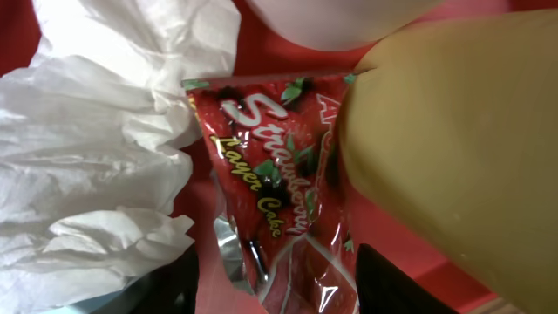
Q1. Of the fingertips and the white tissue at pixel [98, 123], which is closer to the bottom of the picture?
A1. the fingertips

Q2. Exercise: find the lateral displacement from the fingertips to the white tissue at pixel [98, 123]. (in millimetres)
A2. left 47 millimetres

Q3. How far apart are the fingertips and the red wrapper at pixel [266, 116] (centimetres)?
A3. 4.8 centimetres

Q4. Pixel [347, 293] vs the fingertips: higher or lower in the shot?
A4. lower

